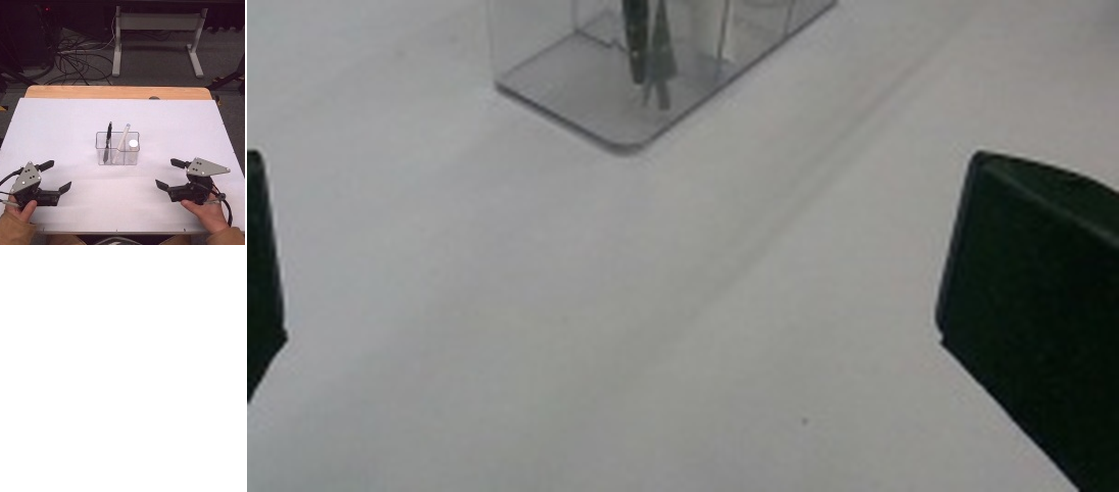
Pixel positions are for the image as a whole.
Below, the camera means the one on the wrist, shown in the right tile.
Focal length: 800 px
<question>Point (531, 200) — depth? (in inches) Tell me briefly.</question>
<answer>The range from the camera to point (531, 200) is 8.6 in.</answer>
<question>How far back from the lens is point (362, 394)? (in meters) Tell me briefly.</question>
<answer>From where the picture was taken, point (362, 394) is about 0.169 m away.</answer>
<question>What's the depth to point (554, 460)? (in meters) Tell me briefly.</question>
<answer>Point (554, 460) lies at roughly 0.164 m from the camera.</answer>
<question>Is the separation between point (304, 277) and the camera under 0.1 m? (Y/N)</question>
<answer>N.</answer>
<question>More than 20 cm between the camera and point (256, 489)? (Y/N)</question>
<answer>N.</answer>
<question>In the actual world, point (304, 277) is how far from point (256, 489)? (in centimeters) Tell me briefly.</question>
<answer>In the real scene, point (304, 277) and point (256, 489) are separated by 5.9 cm, point to point.</answer>
